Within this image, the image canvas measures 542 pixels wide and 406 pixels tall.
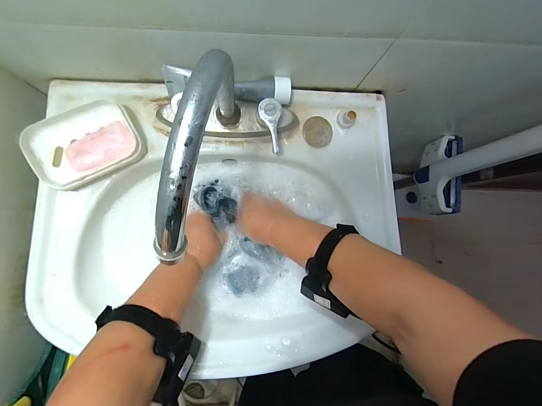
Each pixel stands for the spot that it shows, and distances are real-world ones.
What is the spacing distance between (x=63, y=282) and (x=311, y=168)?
0.359 meters

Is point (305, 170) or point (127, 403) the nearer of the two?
point (127, 403)

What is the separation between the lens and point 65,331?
1.156 feet

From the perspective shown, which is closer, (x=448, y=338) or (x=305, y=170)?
(x=448, y=338)

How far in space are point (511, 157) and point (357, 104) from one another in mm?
269

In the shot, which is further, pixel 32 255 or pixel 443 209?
pixel 443 209

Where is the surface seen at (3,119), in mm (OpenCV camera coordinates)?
(-317, -99, 340)

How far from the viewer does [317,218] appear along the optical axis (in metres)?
0.447

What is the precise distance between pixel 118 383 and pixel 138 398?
0.028 meters

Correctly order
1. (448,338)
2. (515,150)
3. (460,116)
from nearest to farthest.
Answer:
(448,338)
(515,150)
(460,116)

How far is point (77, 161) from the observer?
1.135 feet

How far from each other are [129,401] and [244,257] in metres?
0.238

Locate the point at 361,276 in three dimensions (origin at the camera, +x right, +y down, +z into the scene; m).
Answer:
(0.087, 0.070, 0.275)

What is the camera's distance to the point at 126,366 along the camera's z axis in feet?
0.767

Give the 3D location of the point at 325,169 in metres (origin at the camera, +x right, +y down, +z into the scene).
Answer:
(0.079, -0.049, 0.414)

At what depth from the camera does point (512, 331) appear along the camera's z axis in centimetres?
19.2

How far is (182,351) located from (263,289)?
14.6 centimetres

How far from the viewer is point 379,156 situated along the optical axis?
409 mm

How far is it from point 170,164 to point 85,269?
1.007ft

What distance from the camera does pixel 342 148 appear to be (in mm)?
412

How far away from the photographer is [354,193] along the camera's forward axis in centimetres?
41.4

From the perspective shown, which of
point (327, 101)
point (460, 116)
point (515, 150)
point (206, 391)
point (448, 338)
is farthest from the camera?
point (206, 391)

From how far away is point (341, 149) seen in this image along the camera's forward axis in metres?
0.412
